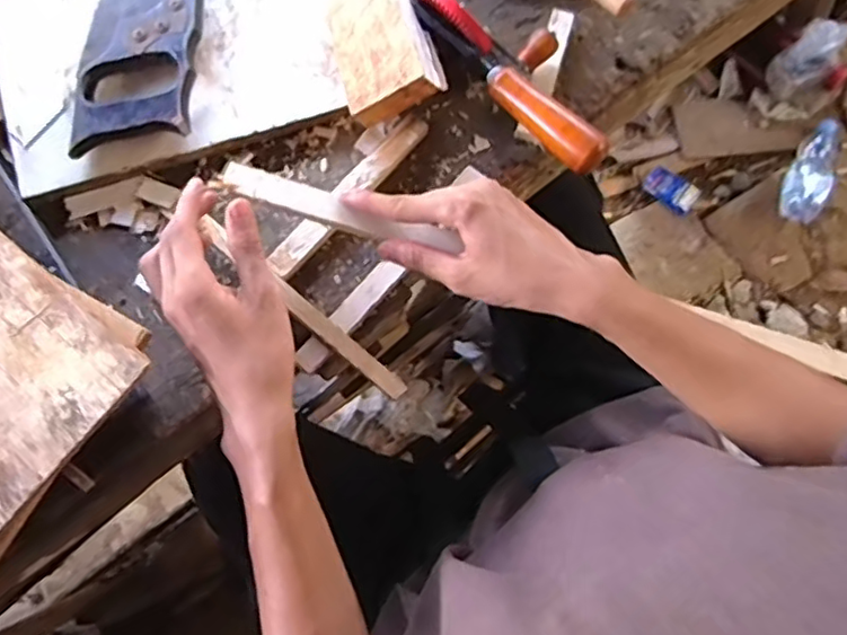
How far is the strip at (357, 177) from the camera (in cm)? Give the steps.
Opposite edges: (420, 118), (274, 270)
Real size ~ 16.7 cm
Apparent size = sqrt((420 - 274)**2 + (270 - 118)**2) = 211 px
Focal length ~ 660 px
Depth = focal length * real size / apparent size = 660 * 16.7 / 211 = 52.2 cm
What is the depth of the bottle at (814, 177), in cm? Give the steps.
Opposite edges: (838, 121), (788, 221)
Real size ~ 22.0 cm
Apparent size = sqrt((838 - 788)**2 + (221 - 121)**2) = 112 px
Depth = focal length * real size / apparent size = 660 * 22.0 / 112 = 129.6 cm
